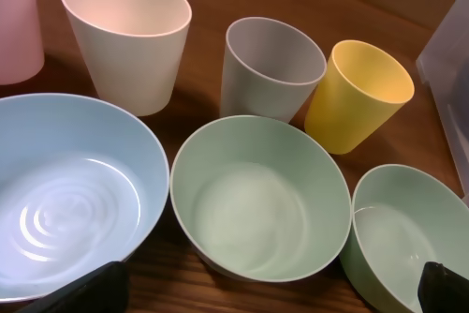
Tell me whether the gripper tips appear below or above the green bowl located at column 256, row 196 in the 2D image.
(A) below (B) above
(A)
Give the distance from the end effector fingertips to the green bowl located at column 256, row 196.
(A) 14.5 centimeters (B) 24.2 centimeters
(A)
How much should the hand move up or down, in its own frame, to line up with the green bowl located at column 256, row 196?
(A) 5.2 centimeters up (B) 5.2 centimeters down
(B)
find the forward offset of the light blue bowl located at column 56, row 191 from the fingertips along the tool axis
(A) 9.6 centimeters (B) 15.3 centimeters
(A)
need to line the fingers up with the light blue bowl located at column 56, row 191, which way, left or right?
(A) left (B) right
(A)
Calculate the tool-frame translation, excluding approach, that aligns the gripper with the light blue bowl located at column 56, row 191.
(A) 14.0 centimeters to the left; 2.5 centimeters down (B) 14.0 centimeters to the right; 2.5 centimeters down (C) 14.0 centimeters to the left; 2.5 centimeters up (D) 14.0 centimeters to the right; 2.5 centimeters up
(A)
